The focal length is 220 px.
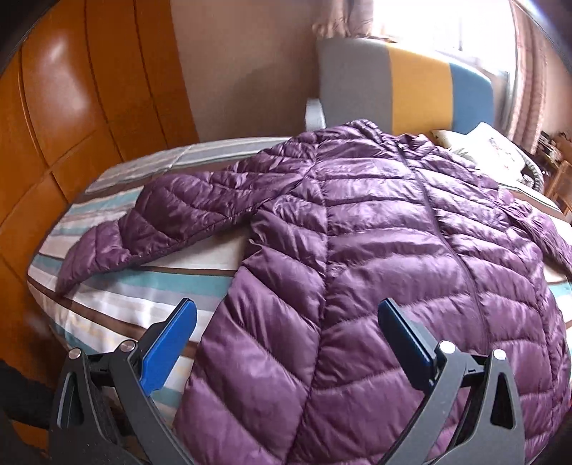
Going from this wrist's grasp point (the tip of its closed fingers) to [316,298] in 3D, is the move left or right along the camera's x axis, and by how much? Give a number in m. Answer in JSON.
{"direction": "right", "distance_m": 0.025}

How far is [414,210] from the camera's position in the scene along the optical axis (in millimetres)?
236

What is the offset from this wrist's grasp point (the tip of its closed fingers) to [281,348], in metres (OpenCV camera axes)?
(-0.002, 0.043, 0.013)

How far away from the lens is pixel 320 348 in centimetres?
14.3

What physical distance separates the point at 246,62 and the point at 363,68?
76.4cm

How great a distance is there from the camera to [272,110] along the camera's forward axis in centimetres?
130.4

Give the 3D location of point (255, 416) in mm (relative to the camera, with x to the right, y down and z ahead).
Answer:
(-19, 116, 108)

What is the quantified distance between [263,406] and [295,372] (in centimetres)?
3.3

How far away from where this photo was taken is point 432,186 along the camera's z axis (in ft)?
0.943

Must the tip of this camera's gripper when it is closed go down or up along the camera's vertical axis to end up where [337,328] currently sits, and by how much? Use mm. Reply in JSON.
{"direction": "down", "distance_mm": 30}

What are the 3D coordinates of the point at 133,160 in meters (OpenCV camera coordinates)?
(-0.516, -0.268, 0.583)

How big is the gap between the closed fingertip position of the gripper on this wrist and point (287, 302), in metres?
0.040

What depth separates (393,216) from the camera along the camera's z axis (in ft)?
0.750

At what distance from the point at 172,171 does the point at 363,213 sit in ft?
1.338

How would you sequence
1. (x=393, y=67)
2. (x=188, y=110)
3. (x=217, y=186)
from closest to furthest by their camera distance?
(x=217, y=186)
(x=393, y=67)
(x=188, y=110)

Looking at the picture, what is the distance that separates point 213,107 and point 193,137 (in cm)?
28.5

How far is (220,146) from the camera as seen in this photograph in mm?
484

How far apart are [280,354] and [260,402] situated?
39 millimetres

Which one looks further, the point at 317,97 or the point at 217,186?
the point at 317,97

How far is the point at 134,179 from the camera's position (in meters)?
0.459

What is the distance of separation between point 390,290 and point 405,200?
155 millimetres

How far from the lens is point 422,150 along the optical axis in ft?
1.135

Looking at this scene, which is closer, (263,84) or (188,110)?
(263,84)

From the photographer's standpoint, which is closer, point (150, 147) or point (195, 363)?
point (195, 363)

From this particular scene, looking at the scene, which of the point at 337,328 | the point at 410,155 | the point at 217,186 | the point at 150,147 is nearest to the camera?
the point at 337,328

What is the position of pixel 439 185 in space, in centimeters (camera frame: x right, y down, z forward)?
(25.3, -8.7, 28.6)

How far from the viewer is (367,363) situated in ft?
0.405
